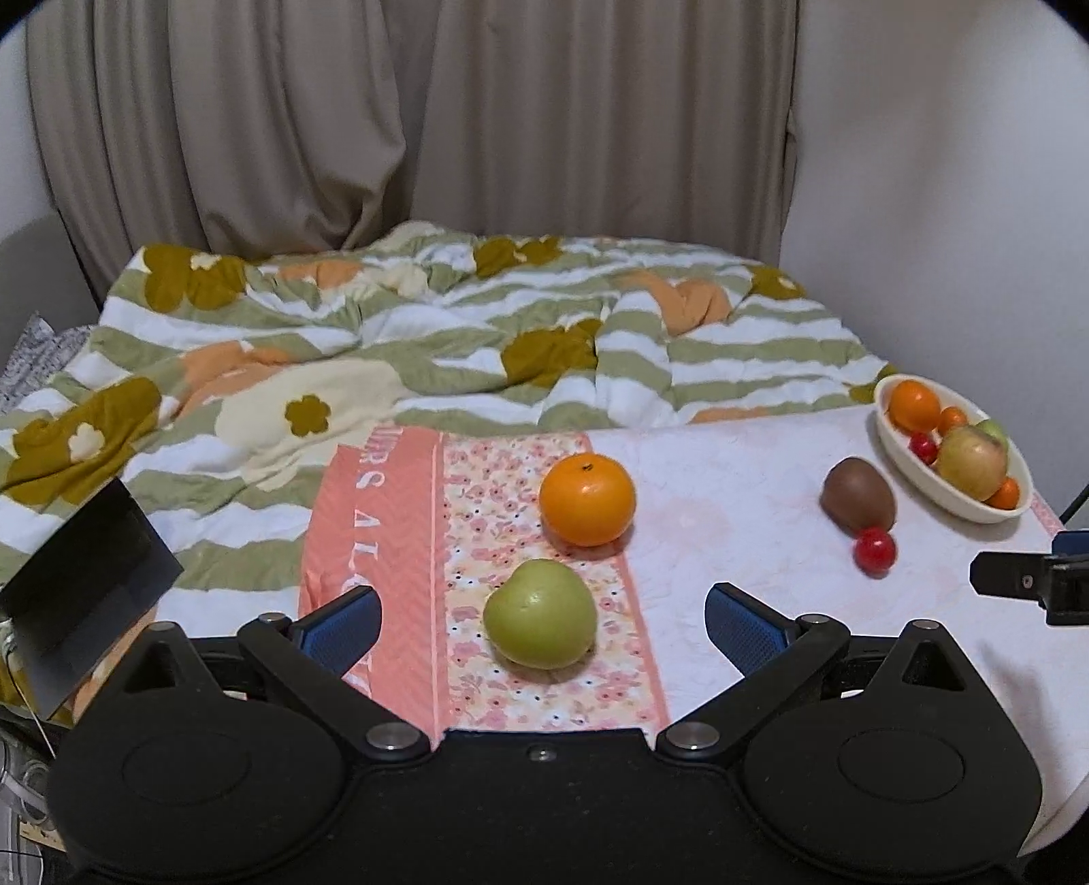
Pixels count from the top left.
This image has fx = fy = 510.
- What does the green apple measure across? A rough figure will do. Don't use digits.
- five centimetres
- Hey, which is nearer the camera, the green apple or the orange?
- the green apple
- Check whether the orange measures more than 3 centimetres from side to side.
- yes
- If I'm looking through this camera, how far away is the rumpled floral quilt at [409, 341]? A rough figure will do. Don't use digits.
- eighty-four centimetres
